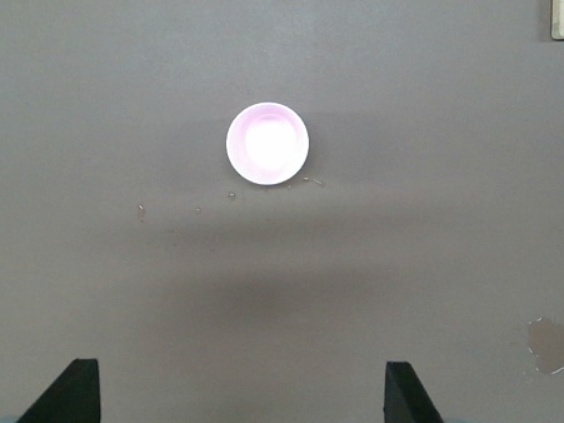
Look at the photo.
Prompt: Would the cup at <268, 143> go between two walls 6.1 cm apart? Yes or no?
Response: No

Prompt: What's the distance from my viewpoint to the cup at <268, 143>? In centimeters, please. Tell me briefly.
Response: The range from the camera to the cup at <268, 143> is 52.5 cm.

